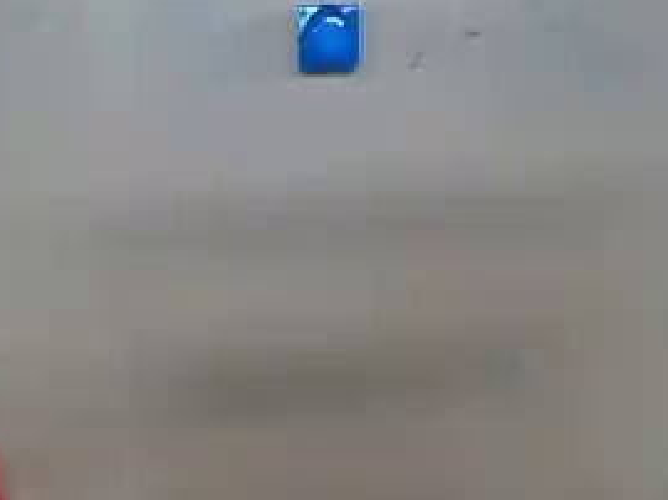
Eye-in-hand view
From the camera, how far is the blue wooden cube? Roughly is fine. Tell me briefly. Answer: The depth is 19 inches.
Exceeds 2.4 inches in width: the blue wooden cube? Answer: no
